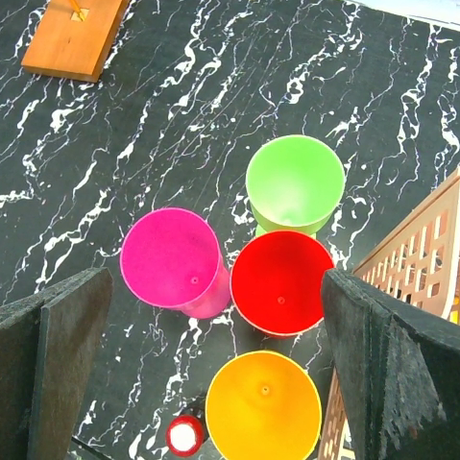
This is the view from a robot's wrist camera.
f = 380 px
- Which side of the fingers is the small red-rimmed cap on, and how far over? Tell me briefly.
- Probably 3.7 centimeters left.
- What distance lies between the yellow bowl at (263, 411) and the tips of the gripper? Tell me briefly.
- 26.1 centimeters in a straight line.
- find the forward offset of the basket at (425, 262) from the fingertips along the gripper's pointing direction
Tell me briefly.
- 4.2 centimeters in the pointing direction.
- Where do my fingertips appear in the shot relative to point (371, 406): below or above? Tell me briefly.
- The fingertips appear above point (371, 406) in the shot.
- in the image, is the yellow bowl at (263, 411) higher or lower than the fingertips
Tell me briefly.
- In the image, the yellow bowl at (263, 411) appears lower than the fingertips.
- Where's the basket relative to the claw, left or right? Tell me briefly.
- Right, judging by the image.
